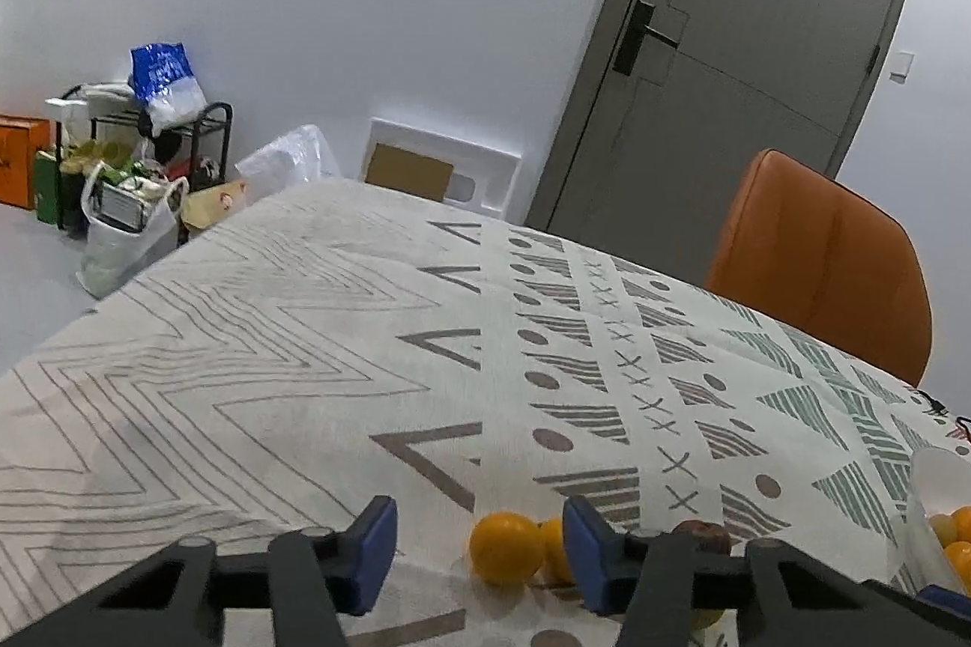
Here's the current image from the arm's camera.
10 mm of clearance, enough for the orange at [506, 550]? Nope.
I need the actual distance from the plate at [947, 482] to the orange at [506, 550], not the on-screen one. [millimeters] 346 mm.
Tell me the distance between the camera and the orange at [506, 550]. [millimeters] 173 mm.
